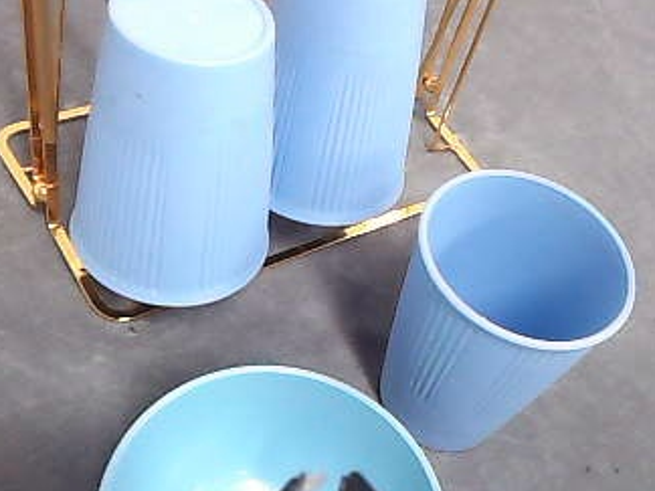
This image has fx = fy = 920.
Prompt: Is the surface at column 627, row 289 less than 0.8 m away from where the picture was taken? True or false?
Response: true

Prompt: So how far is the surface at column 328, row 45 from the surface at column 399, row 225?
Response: 0.145 m

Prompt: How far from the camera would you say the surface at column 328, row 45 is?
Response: 0.359 m

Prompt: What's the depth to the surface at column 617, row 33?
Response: 0.642 m

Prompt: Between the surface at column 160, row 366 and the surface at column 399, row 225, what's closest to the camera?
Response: the surface at column 160, row 366

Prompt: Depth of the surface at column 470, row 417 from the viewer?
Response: 0.367 m

